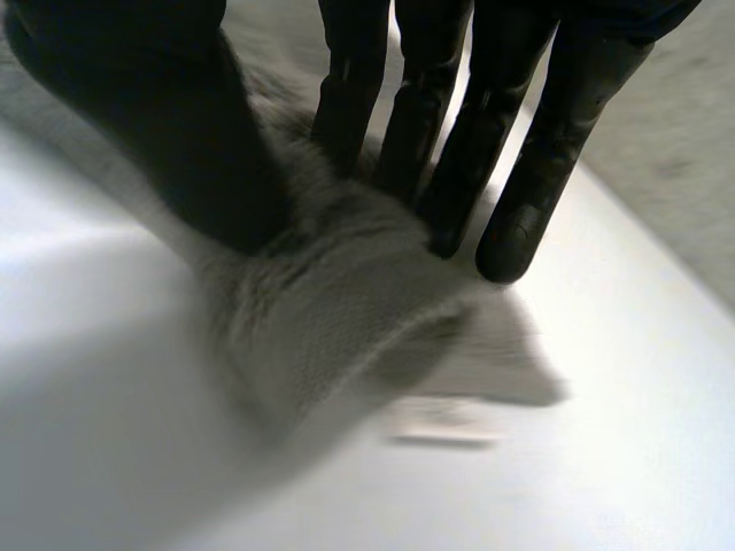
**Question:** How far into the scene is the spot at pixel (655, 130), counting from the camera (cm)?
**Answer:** 56.3 cm

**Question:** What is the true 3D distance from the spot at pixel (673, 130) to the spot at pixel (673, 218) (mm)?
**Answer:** 109 mm

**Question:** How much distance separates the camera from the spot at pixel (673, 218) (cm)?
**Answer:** 56.8 cm

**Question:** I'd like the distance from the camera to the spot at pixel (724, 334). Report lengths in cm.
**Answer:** 49.1 cm

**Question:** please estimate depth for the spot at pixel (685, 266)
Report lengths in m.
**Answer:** 0.567 m

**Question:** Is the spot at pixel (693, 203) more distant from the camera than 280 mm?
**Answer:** yes

